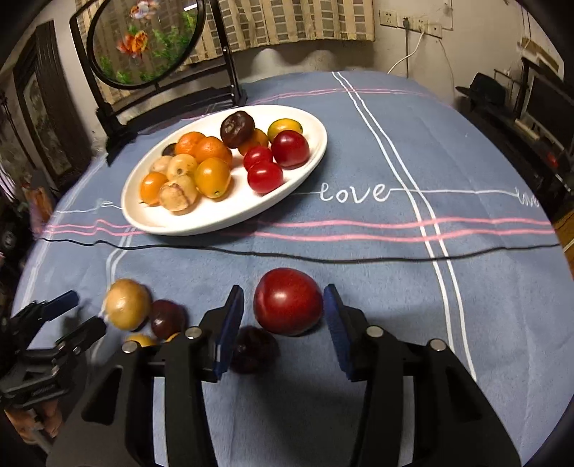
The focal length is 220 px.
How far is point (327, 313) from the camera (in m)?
0.108
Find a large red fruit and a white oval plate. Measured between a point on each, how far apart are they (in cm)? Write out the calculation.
Large red fruit: at (287, 300), depth ~ 11.2 cm
White oval plate: at (156, 218), depth ~ 21.0 cm
Difference across the image ~ 15.0 cm
Depth difference = 21.0 - 11.2 = 9.8 cm
Straight-line distance = sqrt(difference across the image**2 + depth difference**2) = sqrt(15.0**2 + 9.8**2) = 17.9 cm
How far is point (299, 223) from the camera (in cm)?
18.5
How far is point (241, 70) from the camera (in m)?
0.832
